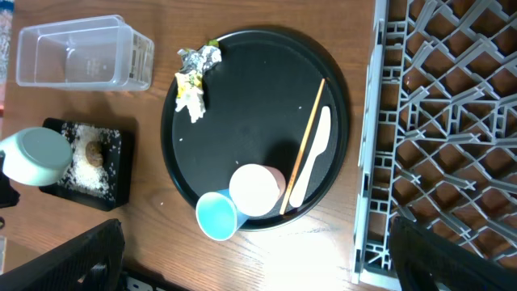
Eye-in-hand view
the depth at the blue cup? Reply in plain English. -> Close to 42.5 centimetres.
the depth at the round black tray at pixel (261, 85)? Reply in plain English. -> Close to 47.7 centimetres.
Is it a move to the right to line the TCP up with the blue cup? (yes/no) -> no
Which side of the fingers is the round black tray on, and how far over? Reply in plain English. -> 0.7 centimetres to the right.
